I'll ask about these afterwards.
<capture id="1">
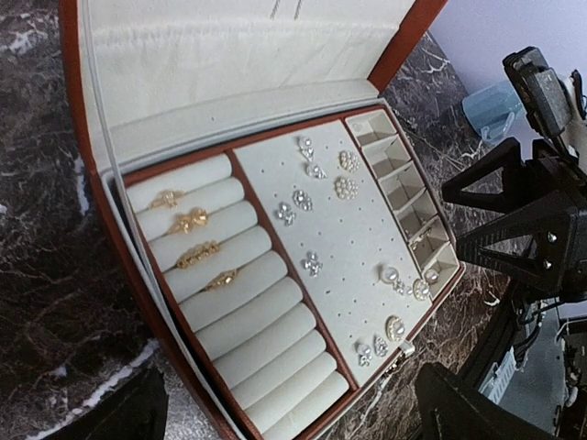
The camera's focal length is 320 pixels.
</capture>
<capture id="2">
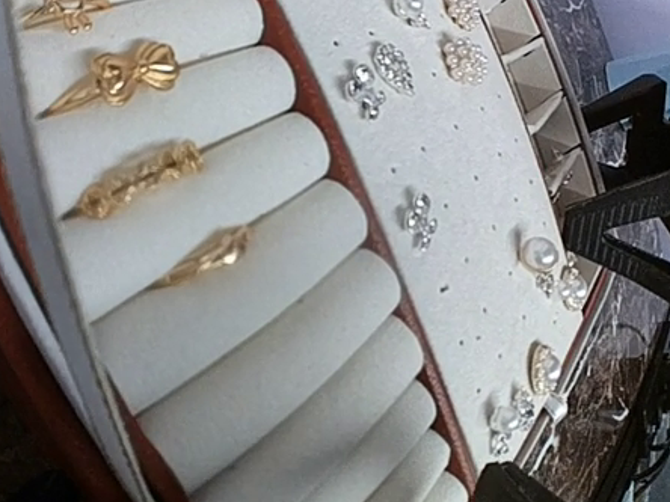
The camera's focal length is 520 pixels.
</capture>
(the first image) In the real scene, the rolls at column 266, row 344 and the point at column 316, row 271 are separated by 4.5 centimetres, point to point.
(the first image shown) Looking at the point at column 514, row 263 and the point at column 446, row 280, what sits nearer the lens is the point at column 514, row 263.
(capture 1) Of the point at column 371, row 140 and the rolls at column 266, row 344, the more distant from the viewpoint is the point at column 371, row 140.
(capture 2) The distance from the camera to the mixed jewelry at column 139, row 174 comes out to 6.8 centimetres.
